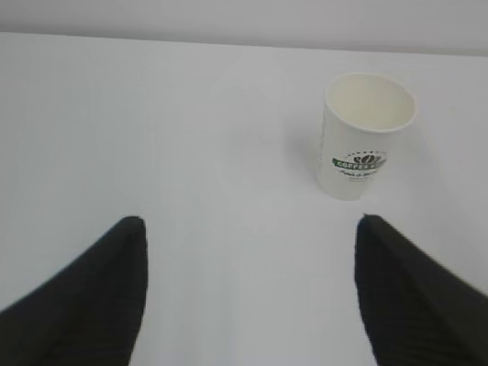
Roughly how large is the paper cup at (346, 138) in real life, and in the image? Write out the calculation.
Physical span ≈ 12.9 cm
Opposite edges: (319, 182), (386, 78)
Span in the image = √((386 − 319)² + (182 − 78)²) = 124 px
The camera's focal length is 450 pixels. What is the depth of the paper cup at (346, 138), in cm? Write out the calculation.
Depth = focal length × physical span / span in the image = 450 × 12.9 / 124 = 46.8 cm
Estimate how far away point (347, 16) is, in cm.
67.7
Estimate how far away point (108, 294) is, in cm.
8.9
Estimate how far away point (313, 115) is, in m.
0.58
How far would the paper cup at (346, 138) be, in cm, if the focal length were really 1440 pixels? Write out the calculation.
Depth = focal length × physical span / span in the image = 1440 × 12.9 / 124 = 149.8 cm
